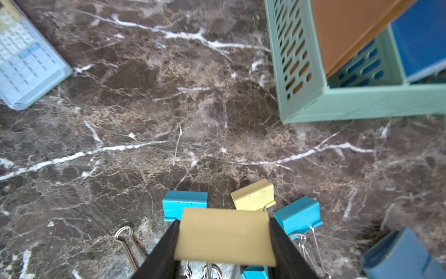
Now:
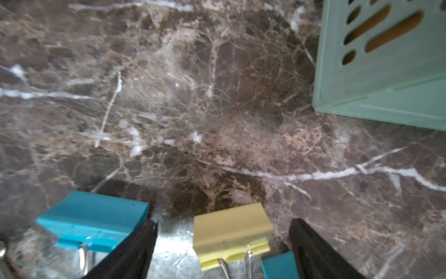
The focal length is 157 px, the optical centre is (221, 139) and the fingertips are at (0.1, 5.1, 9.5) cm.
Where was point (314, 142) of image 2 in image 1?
[286, 139]
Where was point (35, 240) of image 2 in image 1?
[148, 223]
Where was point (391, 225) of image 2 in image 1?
[345, 178]
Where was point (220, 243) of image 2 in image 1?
[248, 197]
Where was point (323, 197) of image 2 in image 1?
[300, 169]
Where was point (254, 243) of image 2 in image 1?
[266, 199]
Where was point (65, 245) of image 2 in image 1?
[169, 219]
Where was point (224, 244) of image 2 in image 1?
[250, 197]
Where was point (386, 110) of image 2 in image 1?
[318, 115]
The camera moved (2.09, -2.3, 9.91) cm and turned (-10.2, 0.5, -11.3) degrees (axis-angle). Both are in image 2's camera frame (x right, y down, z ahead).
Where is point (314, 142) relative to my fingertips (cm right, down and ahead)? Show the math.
Same point in image 1: (286, 139)
Lens distortion: small
Corrected for the turn = (286, 139) rotated by (10.2, -0.5, 11.3) degrees = (286, 124)
Parallax in x = 286 − 314 = -28 px
Pixels from centre = 286 − 221 = 65 px
Depth = (focal length × move right − pixels from centre × move ahead) ÷ parallax = (157 × 2.09 − 65 × 9.91) ÷ (-28) = (328.13 − 644.15) ÷ (-28) = -316.02 ÷ (-28) = 11.3 cm
Right of the camera = (x − centre x) × depth ÷ focal length = (314 − 221) × 11.3 ÷ 157 = 6.7 cm
Down from the camera = (y − centre y) × depth ÷ focal length = (142 − 139) × 11.3 ÷ 157 = 0.2 cm
From the fingertips = (right, down, depth) − fingertips = (6.7, 0.2, 11.3) − (0.1, 5.1, 9.5) = (6.6, -4.9, 1.8) cm
Is that point where the fingertips would close? no
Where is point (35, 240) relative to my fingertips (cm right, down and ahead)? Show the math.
Same point in image 1: (148, 223)
Lens distortion: small
Corrected for the turn = (148, 223) rotated by (10.2, -0.5, 11.3) degrees = (140, 176)
Parallax in x = 140 − 35 = 105 px
Pixels from centre = 140 − 221 = -81 px
Depth = (focal length × move right − pixels from centre × move ahead) ÷ parallax = (157 × 2.09 − (-81) × 9.91) ÷ 105 = (328.13 − (-802.71)) ÷ 105 = 1130.84 ÷ 105 = 10.8 cm
Right of the camera ≈ -12.8 cm
Down from the camera ≈ 6.5 cm
From the fingertips = (right, down, depth) − fingertips = (-12.8, 6.5, 10.8) − (0.1, 5.1, 9.5) = (-12.9, 1.4, 1.3) cm
Is that point where the fingertips would close? no
